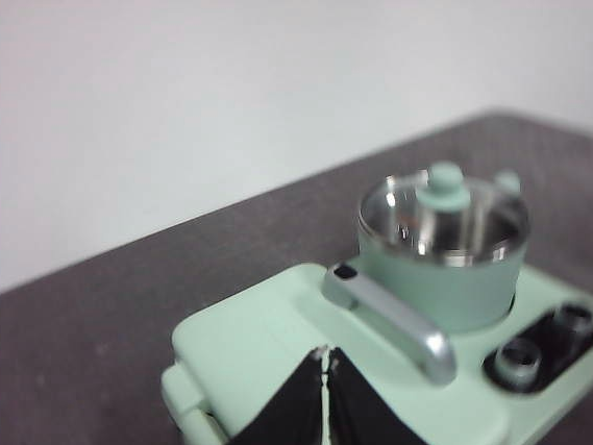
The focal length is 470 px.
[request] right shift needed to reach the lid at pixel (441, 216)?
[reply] yes
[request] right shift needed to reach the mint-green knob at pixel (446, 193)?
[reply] yes
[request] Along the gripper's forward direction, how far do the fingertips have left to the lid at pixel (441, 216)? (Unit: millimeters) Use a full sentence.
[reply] The forward distance from the fingertips along the approach axis to the lid at pixel (441, 216) is 318 millimeters.
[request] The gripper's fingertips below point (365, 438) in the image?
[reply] No.
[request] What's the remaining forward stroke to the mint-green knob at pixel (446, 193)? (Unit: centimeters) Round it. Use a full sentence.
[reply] Only counting the approach direction, the mint-green knob at pixel (446, 193) is forward of the fingertip plane by 32 centimeters.
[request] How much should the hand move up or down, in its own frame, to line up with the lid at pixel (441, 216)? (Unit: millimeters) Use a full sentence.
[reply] In the tool frame, the vertical correction needed to align with the lid at pixel (441, 216) is 53 millimeters down.
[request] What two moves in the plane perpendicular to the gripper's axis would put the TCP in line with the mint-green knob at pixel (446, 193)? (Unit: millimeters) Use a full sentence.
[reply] The in-plane displacement from the gripper axis to the mint-green knob at pixel (446, 193) amounts to 109 millimeters right and 31 millimeters down.
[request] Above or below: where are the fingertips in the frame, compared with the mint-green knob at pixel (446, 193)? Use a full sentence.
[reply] In the frame, the fingertips are below the mint-green knob at pixel (446, 193).
